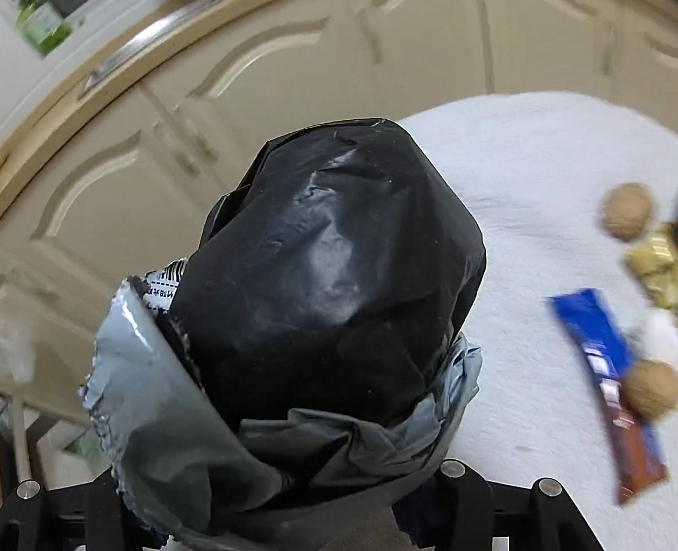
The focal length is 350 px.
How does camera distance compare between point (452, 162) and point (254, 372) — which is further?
point (452, 162)

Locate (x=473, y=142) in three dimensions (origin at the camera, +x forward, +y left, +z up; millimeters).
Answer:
(222, -96, 94)

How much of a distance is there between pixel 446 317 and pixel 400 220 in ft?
0.074

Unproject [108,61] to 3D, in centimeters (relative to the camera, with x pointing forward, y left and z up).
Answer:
(65.8, 57.6, 60.4)

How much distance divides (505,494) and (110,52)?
1.241 metres

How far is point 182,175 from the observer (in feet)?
2.130

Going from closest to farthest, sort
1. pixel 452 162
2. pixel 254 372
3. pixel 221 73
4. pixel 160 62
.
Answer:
pixel 254 372
pixel 452 162
pixel 160 62
pixel 221 73

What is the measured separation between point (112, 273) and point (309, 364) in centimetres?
81.7

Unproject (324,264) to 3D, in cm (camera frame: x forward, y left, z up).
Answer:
(6.2, 0.2, 0.2)

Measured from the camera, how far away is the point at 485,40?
0.772m

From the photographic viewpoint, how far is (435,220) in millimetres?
73

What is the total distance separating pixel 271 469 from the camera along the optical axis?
5.6 cm

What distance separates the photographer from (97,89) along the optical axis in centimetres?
44.7

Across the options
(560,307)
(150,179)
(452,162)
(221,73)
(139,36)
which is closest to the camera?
(560,307)

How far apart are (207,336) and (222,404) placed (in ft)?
0.045

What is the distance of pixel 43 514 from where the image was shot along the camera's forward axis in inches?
1.63

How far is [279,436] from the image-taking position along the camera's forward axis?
57 millimetres

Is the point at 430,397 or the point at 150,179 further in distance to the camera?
the point at 150,179

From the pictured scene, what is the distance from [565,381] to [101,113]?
707mm

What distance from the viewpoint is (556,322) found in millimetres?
148

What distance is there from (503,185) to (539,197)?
0.079 feet

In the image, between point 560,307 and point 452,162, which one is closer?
point 560,307

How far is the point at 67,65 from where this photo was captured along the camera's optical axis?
0.698m
